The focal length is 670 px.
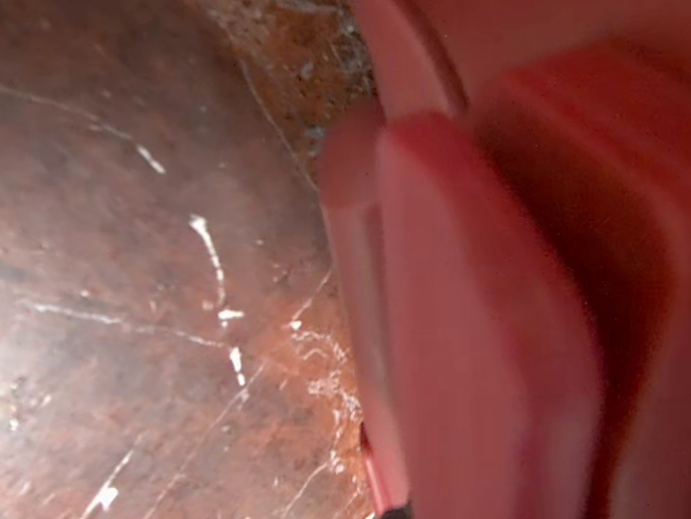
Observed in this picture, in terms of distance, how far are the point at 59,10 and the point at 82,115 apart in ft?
0.049

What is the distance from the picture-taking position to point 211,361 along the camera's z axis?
0.142 metres

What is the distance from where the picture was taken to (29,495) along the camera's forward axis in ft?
0.451

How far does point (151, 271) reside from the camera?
125 millimetres

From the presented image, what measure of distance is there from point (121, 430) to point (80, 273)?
0.112 ft

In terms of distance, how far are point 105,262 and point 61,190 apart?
0.57 inches

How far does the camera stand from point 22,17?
0.315 ft

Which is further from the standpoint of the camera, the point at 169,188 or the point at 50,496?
the point at 50,496

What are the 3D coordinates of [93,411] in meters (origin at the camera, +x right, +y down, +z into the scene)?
(-0.043, 0.024, 0.135)

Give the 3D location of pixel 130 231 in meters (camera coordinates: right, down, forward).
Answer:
(-0.034, -0.005, 0.120)

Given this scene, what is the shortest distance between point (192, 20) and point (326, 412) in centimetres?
9.2

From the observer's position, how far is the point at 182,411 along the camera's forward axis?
0.474 ft

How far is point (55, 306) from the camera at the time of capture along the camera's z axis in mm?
121

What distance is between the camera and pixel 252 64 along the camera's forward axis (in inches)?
4.46

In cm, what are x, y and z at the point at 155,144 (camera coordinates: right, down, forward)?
(-2.9, -1.8, 11.3)

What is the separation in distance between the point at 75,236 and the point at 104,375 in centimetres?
2.8

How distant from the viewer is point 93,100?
10.6 cm

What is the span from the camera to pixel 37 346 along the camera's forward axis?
12.3cm
